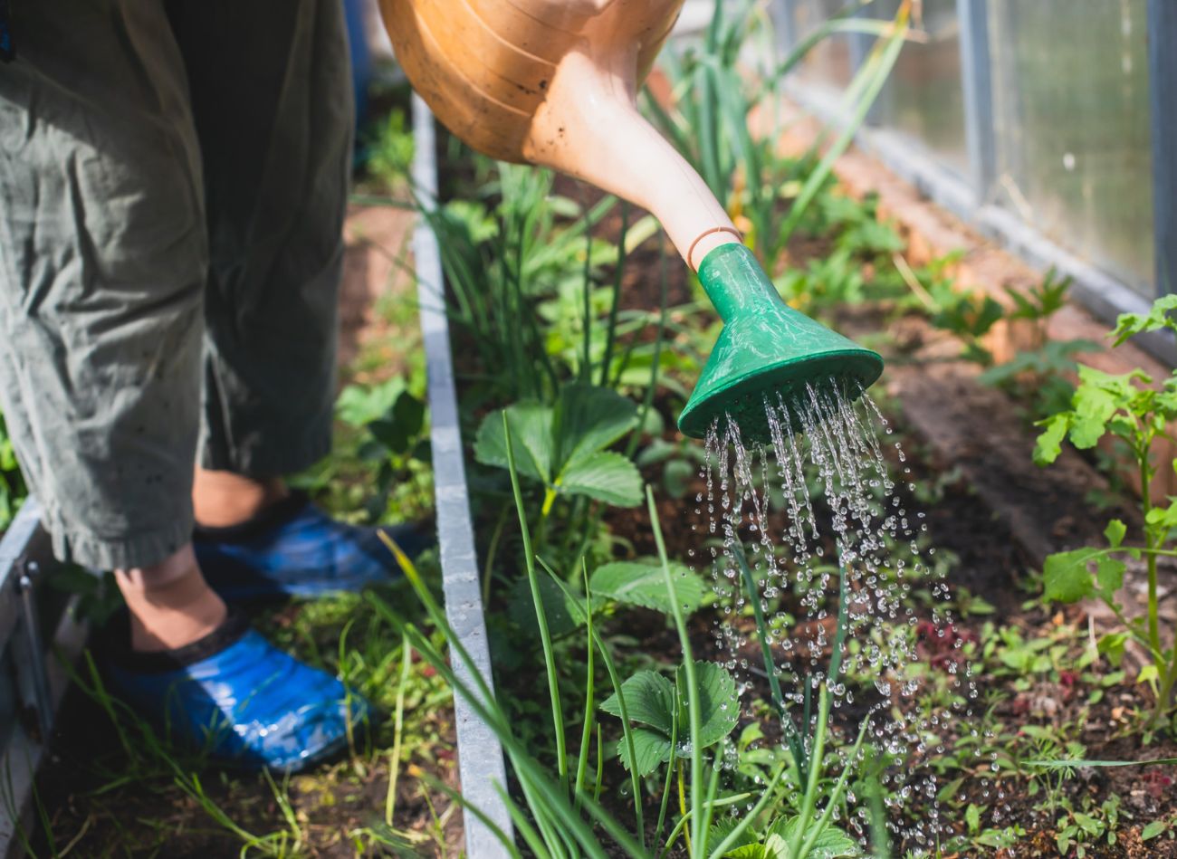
How long is the wet leaf seen at (x=647, y=585), measured along its longest visible side?
=> I'd guess 9 cm.
Give me the width of the watering can spout seen at (x=765, y=353), please.
=> About 12 cm.
will need to grip the small green plant seen at (x=568, y=445), how wide is it
=> 14 cm wide.
Which of the small green plant seen at (x=568, y=445) and the watering can spout seen at (x=765, y=353) is the camera farther from?
=> The small green plant.
Between the small green plant seen at (x=568, y=445) and the watering can spout seen at (x=765, y=353), what's the distance?
=> I get 45 cm.
